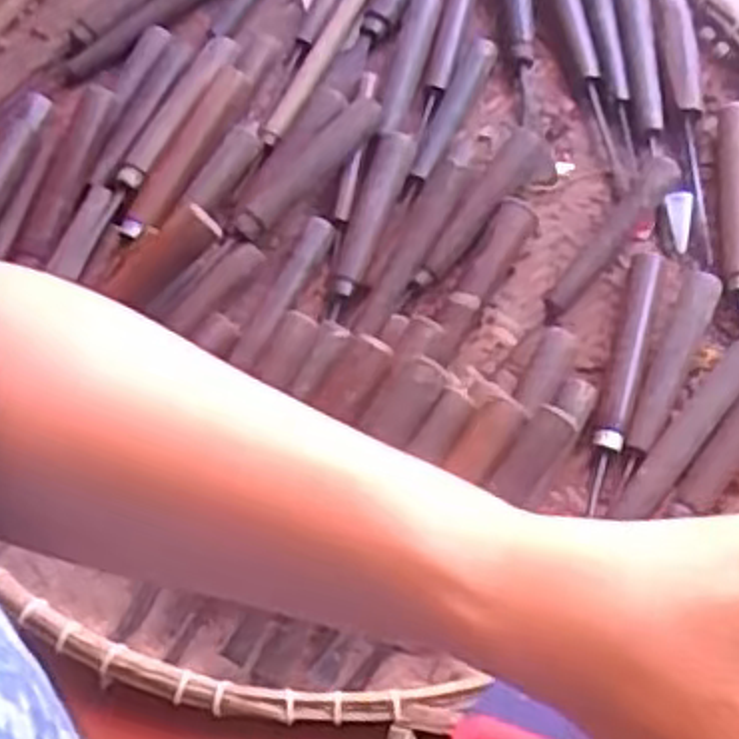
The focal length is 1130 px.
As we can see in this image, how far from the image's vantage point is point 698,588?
8.36 inches

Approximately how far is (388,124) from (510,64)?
8.1 centimetres

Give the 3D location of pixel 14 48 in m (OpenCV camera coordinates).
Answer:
(-0.208, -0.189, 0.679)

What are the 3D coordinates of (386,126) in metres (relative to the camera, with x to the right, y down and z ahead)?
(0.010, -0.138, 0.644)

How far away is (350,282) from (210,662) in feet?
0.679

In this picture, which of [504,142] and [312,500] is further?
[504,142]

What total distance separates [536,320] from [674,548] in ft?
1.282

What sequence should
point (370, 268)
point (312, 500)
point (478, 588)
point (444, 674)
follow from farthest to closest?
point (370, 268) → point (444, 674) → point (312, 500) → point (478, 588)

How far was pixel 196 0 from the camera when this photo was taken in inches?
27.16

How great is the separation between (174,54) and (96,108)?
2.35 inches

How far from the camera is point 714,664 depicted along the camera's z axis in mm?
205

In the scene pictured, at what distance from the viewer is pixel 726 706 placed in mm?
203

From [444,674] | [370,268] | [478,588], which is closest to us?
[478,588]

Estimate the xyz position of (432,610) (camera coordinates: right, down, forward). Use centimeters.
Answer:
(1.4, 5.1, 24.2)

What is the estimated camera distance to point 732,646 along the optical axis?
0.672 ft

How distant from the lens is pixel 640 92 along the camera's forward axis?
63.6 cm

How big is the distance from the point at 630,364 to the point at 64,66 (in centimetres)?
37.1

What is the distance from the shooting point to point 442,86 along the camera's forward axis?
65.4 cm

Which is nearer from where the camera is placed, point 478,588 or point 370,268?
point 478,588

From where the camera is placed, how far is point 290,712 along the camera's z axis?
1.716ft

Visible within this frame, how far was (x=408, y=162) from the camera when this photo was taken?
63.0cm
